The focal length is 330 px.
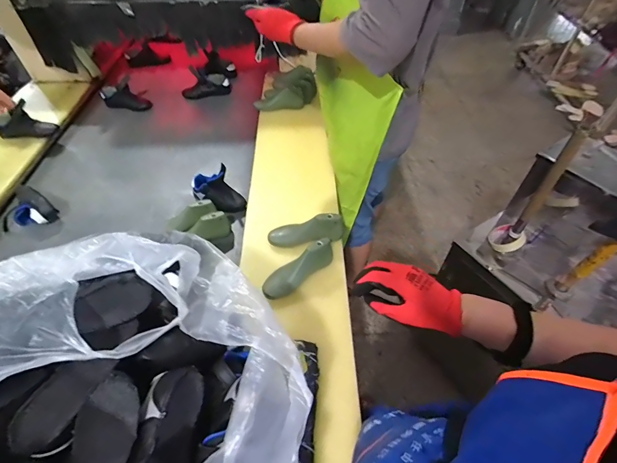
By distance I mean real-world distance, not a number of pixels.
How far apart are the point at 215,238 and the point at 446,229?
1.421m

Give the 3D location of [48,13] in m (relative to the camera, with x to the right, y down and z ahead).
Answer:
(-0.986, -0.828, 1.264)

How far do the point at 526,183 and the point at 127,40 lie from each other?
62.41 inches

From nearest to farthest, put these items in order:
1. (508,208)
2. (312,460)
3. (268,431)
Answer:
(268,431) < (312,460) < (508,208)

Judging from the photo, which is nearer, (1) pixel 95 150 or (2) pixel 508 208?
(2) pixel 508 208

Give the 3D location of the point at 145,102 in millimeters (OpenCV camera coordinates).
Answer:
(-708, -561, 1441)

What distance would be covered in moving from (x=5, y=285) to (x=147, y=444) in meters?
0.256

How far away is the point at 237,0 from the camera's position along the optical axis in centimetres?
127.3

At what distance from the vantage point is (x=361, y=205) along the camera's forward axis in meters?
1.146

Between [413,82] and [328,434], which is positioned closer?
[328,434]

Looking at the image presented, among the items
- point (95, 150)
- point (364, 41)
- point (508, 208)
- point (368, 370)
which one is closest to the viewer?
point (364, 41)

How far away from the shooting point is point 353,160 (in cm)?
100.6

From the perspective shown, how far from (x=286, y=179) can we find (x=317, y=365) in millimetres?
607

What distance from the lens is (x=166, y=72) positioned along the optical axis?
1.454 m

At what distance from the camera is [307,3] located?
836 millimetres

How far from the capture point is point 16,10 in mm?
1250

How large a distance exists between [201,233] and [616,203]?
1.051 meters

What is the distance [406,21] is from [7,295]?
2.554 ft

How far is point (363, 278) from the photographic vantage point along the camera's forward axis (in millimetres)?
489

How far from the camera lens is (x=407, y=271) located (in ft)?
1.560

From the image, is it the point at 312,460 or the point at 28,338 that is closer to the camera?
the point at 28,338

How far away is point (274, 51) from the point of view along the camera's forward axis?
4.693 ft

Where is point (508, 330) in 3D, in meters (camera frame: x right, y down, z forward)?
(0.258, 0.128, 0.429)
